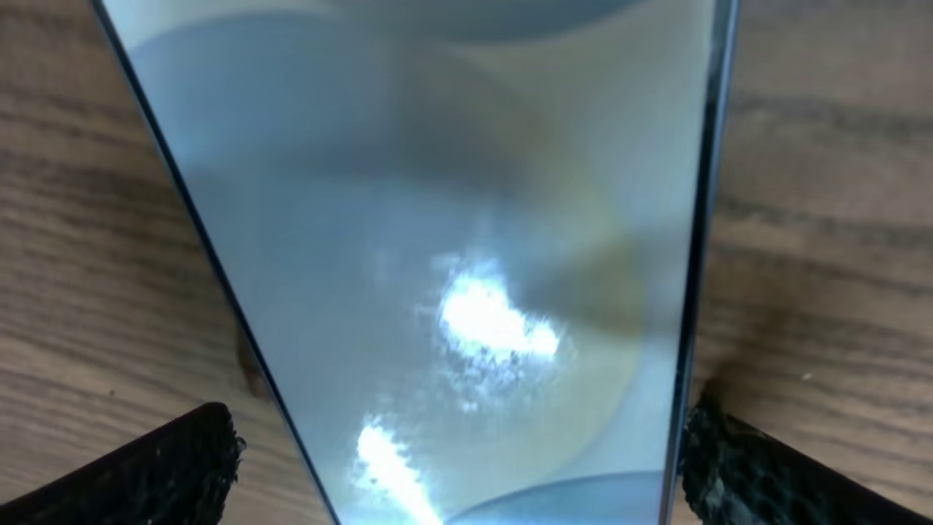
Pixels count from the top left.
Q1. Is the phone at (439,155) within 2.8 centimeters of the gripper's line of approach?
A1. Nope.

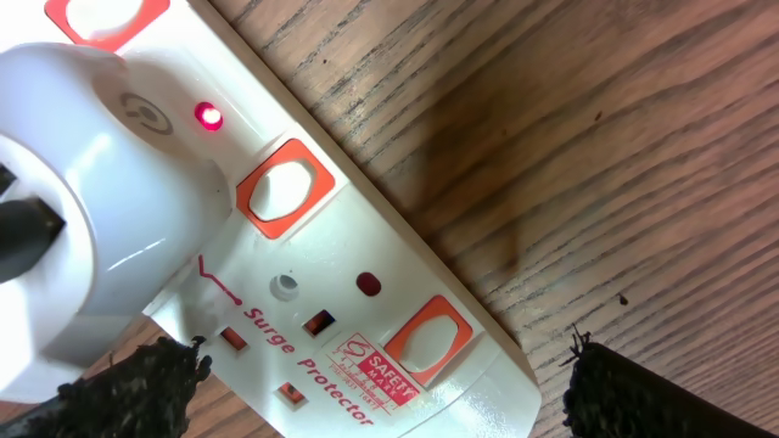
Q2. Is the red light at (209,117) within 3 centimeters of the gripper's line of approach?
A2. Nope.

